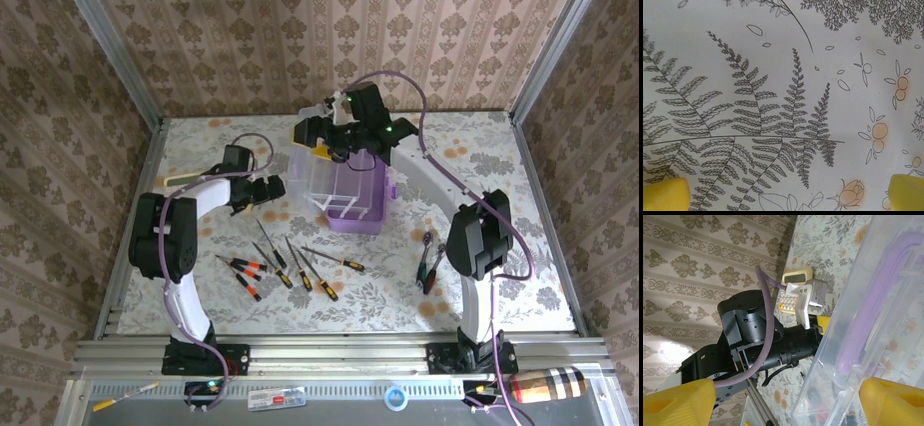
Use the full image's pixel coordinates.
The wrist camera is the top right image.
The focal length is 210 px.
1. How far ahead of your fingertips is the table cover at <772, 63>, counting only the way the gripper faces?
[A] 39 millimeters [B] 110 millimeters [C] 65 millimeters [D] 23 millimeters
A
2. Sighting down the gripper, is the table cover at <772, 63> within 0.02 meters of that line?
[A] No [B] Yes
A
